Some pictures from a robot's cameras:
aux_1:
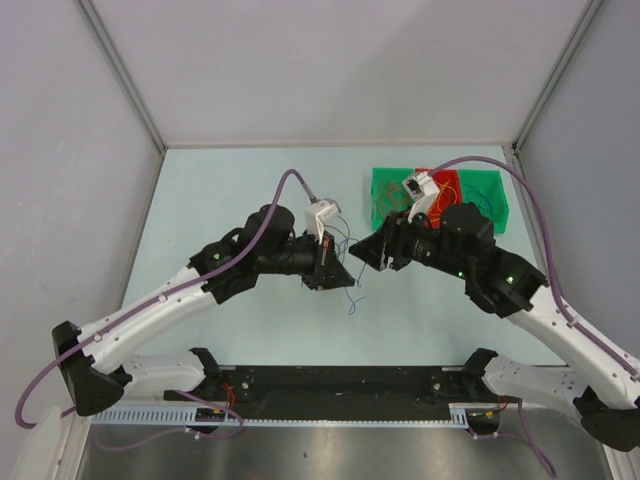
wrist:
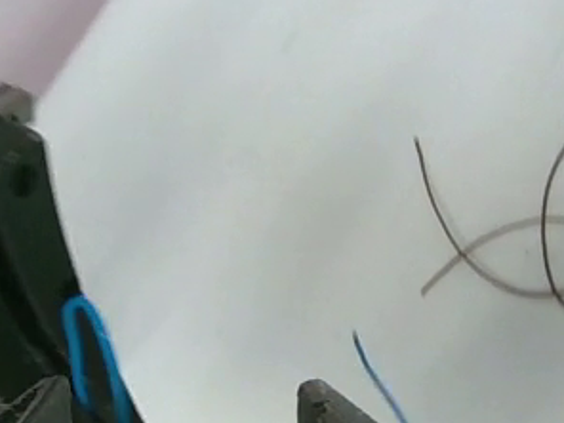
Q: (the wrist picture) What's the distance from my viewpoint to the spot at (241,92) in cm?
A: Approx. 63.4cm.
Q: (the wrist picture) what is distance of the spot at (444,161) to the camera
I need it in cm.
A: Approx. 51.7cm.
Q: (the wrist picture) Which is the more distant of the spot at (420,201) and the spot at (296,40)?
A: The spot at (296,40).
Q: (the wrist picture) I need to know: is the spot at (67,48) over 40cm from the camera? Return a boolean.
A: True
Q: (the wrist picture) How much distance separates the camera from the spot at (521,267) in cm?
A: Approx. 46.2cm.
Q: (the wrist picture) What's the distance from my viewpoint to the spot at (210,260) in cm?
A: Approx. 57.9cm.
